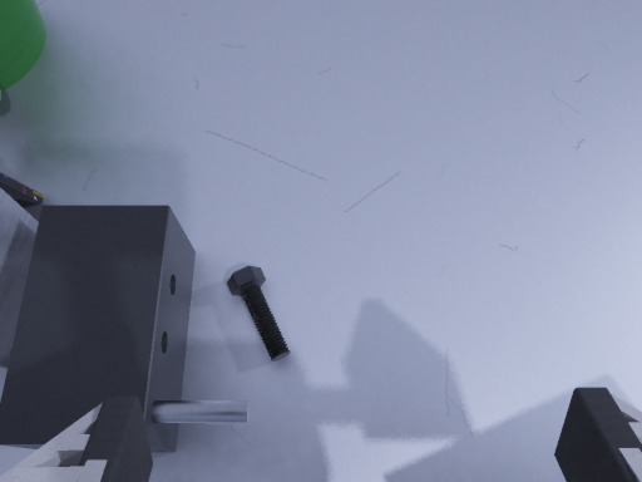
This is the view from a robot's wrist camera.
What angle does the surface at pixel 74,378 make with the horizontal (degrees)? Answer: 0
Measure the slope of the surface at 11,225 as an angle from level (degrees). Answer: 90
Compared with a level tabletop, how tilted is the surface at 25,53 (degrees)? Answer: 84
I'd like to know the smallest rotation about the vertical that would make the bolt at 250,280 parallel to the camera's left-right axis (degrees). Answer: 64
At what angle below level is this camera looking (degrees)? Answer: 67
